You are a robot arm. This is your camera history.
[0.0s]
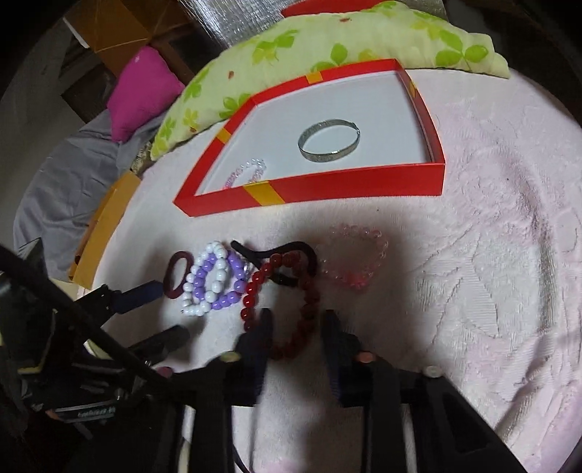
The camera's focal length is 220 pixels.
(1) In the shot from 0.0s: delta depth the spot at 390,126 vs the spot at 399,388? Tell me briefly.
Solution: 11.6cm behind.
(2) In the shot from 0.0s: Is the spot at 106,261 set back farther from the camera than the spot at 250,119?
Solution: Yes.
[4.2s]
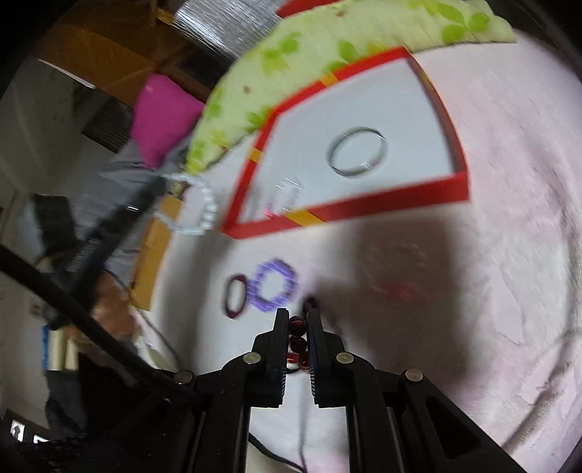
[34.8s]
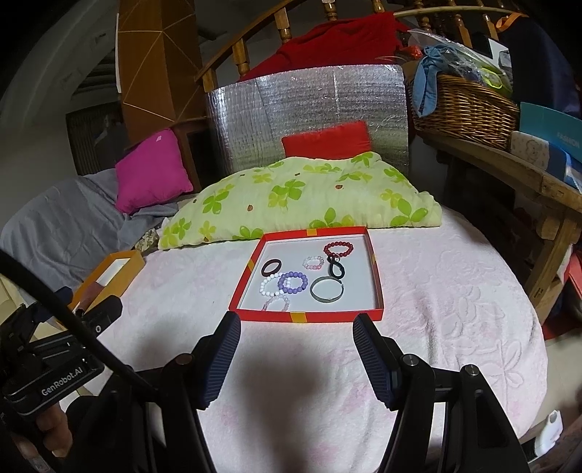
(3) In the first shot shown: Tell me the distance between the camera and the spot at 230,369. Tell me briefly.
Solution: It's about 7.4cm away.
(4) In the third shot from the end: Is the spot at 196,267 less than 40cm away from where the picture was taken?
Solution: Yes.
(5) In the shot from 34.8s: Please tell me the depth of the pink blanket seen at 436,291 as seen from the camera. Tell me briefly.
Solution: The depth is 36.5cm.
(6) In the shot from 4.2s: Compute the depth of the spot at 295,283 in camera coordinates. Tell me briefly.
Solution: Roughly 19.7cm.
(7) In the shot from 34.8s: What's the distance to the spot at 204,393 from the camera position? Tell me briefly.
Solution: Depth: 6.3cm.
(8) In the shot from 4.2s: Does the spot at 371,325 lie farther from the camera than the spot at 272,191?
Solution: No.
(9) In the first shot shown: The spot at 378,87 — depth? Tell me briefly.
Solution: About 22.0cm.
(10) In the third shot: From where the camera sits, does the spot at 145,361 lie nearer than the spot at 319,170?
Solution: Yes.
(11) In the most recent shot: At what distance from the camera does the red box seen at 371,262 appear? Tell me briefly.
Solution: It's about 45.3cm away.
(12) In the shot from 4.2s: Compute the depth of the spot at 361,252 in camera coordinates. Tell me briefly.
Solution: Approximately 16.5cm.
